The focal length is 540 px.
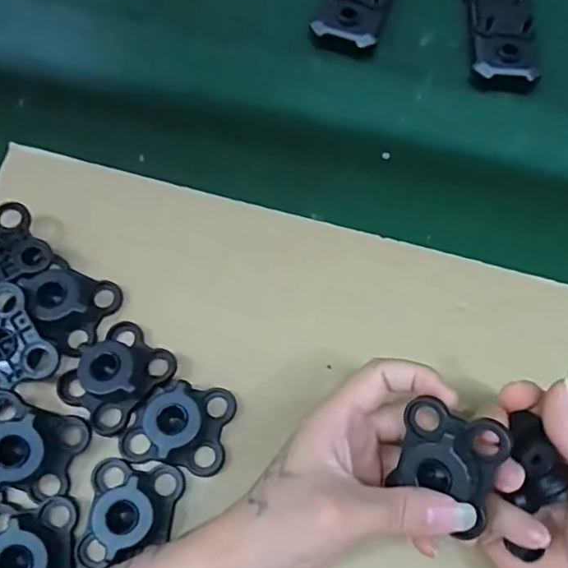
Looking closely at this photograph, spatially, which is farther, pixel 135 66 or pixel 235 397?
pixel 135 66

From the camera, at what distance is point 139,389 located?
0.313 meters

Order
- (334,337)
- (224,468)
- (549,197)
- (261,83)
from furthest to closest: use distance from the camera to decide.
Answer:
1. (261,83)
2. (549,197)
3. (334,337)
4. (224,468)

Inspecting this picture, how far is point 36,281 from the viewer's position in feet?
1.090

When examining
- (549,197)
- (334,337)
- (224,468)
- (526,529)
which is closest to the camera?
(526,529)

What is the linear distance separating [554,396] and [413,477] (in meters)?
0.078

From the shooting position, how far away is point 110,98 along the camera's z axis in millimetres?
447

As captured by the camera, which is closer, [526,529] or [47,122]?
[526,529]

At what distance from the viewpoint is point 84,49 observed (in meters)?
0.475

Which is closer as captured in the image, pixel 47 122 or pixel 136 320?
pixel 136 320

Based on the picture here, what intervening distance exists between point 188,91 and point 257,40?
0.074 metres

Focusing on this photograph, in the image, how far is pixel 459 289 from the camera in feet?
1.112

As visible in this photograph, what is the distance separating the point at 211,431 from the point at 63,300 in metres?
0.118

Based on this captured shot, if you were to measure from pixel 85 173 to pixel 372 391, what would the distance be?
9.24 inches

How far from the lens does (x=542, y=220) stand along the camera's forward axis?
39.7cm

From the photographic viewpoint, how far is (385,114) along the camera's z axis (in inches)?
17.07

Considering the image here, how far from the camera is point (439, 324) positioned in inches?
13.18

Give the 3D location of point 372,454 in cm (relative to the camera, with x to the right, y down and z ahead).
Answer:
(4.6, 8.8, 26.4)

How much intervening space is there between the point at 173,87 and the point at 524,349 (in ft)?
1.092

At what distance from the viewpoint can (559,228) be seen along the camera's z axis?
1.292 feet

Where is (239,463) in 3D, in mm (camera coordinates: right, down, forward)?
(-25, 105, 303)

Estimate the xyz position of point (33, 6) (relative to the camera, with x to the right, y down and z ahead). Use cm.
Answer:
(-20.3, -22.2, 49.5)

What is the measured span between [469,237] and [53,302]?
0.282 m
